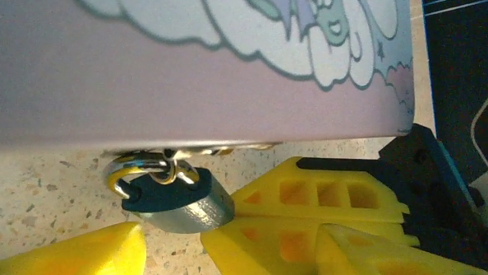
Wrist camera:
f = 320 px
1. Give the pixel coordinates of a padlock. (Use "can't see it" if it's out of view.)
(x=177, y=203)
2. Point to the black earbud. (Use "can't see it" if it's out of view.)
can't see it
